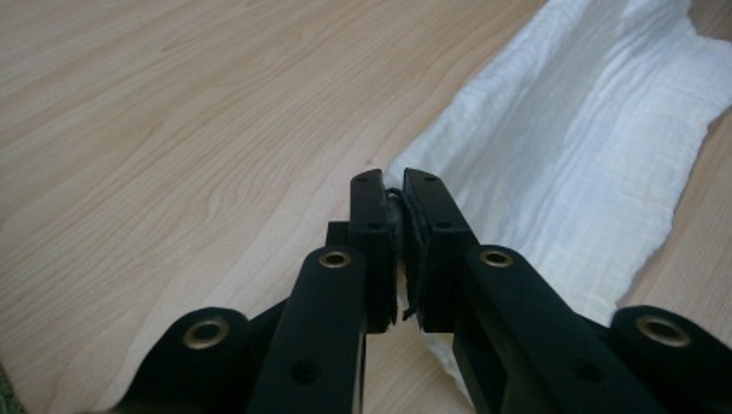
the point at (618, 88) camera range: 24 centimeters.
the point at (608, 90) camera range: 23 centimeters.
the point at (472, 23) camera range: 28 centimeters.
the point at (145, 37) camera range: 28 centimeters.
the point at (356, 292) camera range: 7 centimeters.
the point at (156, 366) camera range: 5 centimeters.
